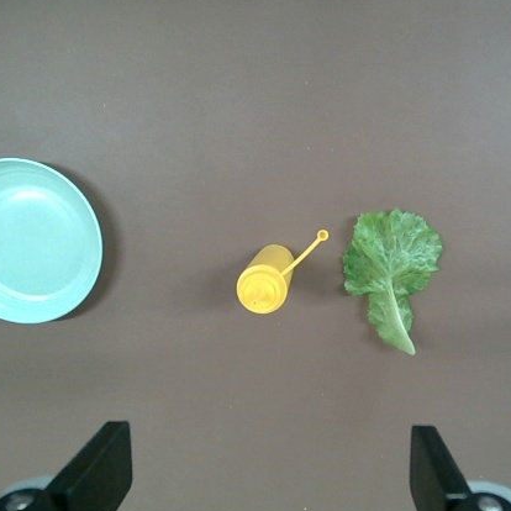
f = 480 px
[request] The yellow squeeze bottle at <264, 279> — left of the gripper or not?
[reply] Yes.
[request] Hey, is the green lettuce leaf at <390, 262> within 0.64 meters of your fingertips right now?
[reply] Yes.
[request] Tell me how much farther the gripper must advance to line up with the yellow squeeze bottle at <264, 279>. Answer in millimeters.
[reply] 277 millimeters.
